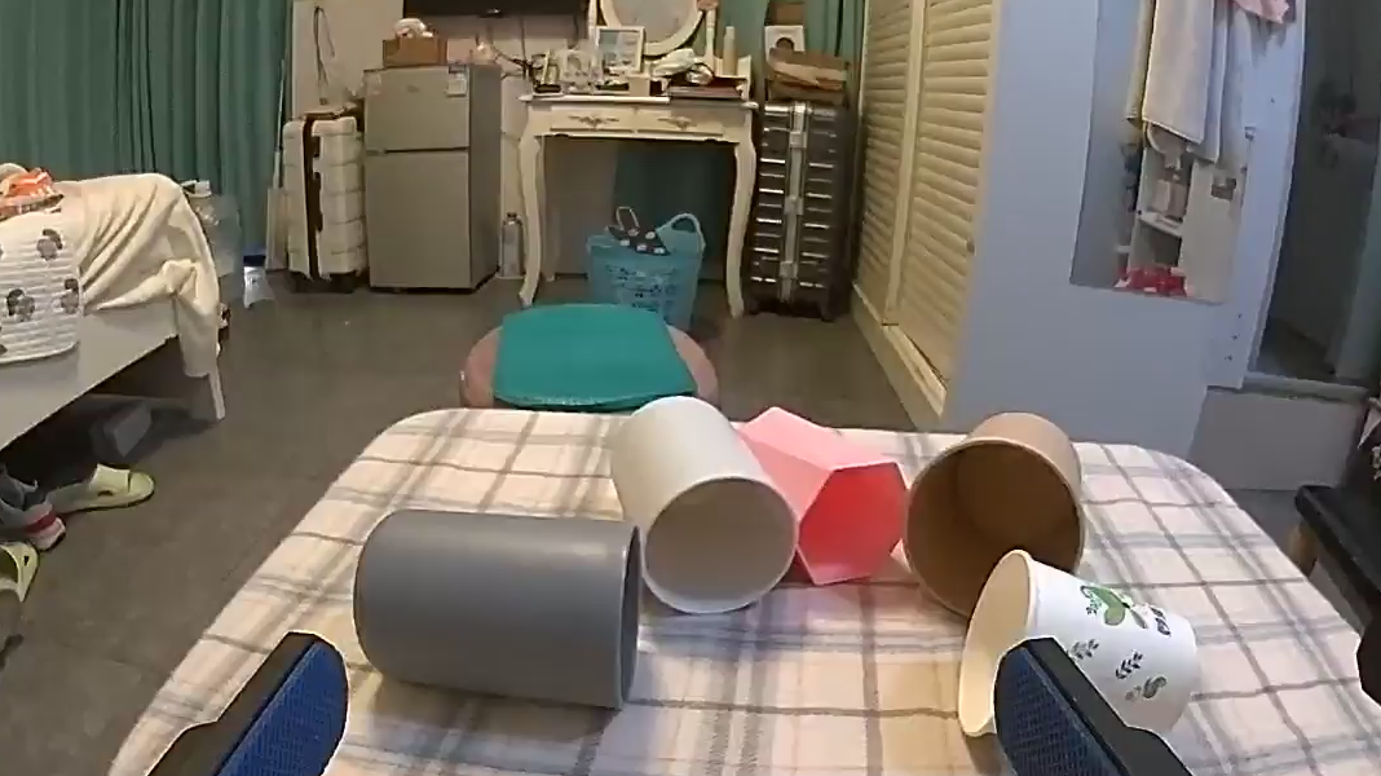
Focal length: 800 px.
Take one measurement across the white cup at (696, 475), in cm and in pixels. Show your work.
Actual size ≈ 10.7 cm
Edge pixels: (672, 398), (738, 608)
Apparent size = sqrt((738 - 672)^2 + (608 - 398)^2) = 220 px
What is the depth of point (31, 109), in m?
2.238
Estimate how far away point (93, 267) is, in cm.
117.6
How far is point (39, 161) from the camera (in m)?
2.357
